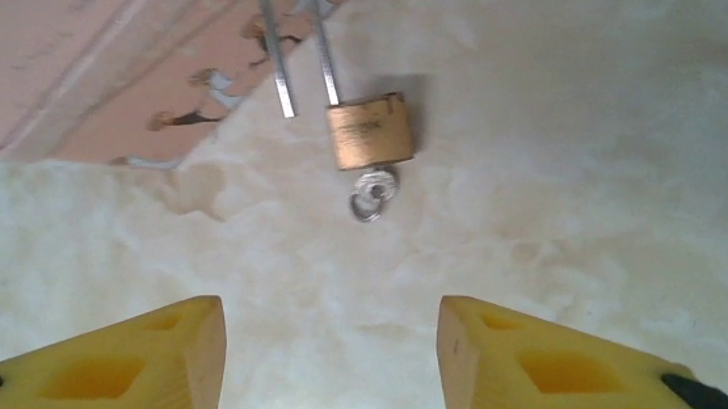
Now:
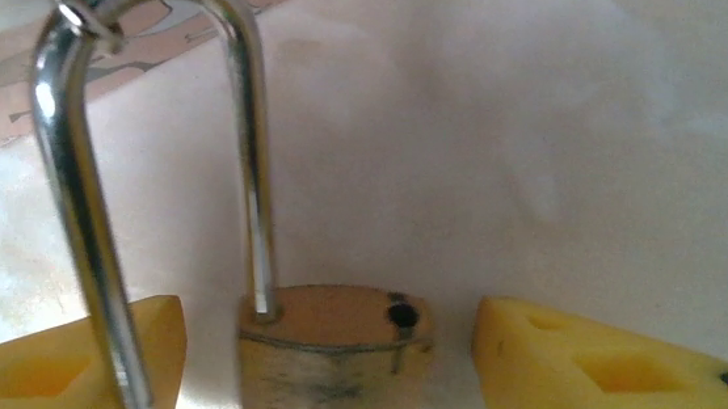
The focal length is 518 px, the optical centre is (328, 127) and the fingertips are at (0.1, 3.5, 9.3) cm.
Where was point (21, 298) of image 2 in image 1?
[261, 158]
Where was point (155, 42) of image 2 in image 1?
[296, 22]
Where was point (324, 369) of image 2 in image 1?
[361, 113]
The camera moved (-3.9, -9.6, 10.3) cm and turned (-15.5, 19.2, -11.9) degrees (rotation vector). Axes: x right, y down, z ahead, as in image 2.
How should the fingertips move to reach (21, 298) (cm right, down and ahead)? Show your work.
Match in image 1: (261, 158)
Lens distortion: small
With the camera's turn undone = (261, 158) rotated by (15.5, -19.2, 11.9) degrees = (75, -25)
Parallax in y = -25 - 298 = -323 px
Pixels from centre = -25 - 127 = -152 px
Depth = (focal length * move down - pixels from centre * move ahead) / parallax = (518 * (-9.6) - (-152) * 10.3) / (-323) = (-4972.8 - (-1565.6)) / (-323) = -3407.2 / (-323) = 10.5 cm
Right of the camera = (x - centre x) * depth / focal length = (21 - 328) * 10.5 / 518 = -6.2 cm
Down from the camera = (y - centre y) * depth / focal length = (298 - 127) * 10.5 / 518 = 3.5 cm
Offset = (right, down, depth) - fingertips = (-6.2, 3.5, 10.5) - (0.1, 3.5, 9.3) = (-6.3, 0.0, 1.2) cm
Between the fingers? no
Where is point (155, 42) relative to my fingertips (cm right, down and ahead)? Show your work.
Match in image 1: (296, 22)
Lens distortion: small
With the camera's turn undone = (296, 22) rotated by (15.5, -19.2, 11.9) degrees = (142, -178)
Parallax in y = -178 - 42 = -220 px
Pixels from centre = -178 - 127 = -305 px
Depth = (focal length * move down - pixels from centre * move ahead) / parallax = (518 * (-9.6) - (-305) * 10.3) / (-220) = (-4972.8 - (-3141.5)) / (-220) = -1831.3 / (-220) = 8.3 cm
Right of the camera = (x - centre x) * depth / focal length = (155 - 328) * 8.3 / 518 = -2.8 cm
Down from the camera = (y - centre y) * depth / focal length = (42 - 127) * 8.3 / 518 = -1.4 cm
Offset = (right, down, depth) - fingertips = (-2.8, -1.4, 8.3) - (0.1, 3.5, 9.3) = (-2.9, -4.9, -1.0) cm
Between the fingers? no
